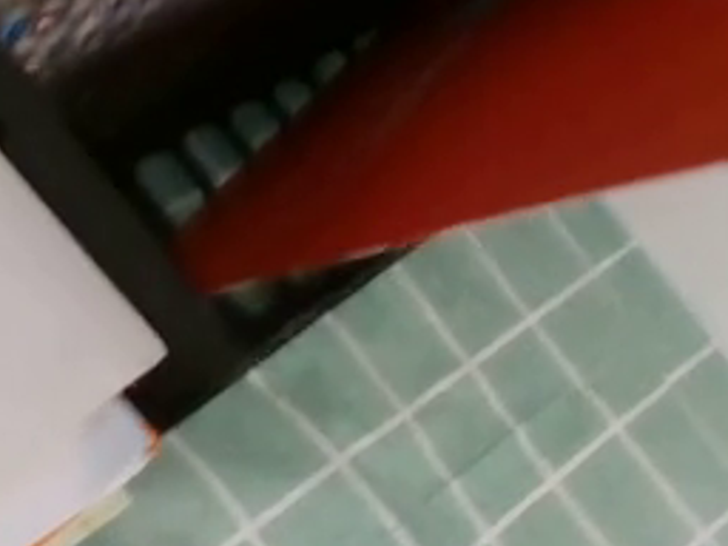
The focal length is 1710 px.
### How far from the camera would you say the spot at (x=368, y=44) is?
62.9 centimetres

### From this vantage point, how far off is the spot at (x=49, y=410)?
40.4 centimetres

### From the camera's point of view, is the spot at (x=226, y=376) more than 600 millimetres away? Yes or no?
no

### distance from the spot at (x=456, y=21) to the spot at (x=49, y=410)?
23.7 centimetres

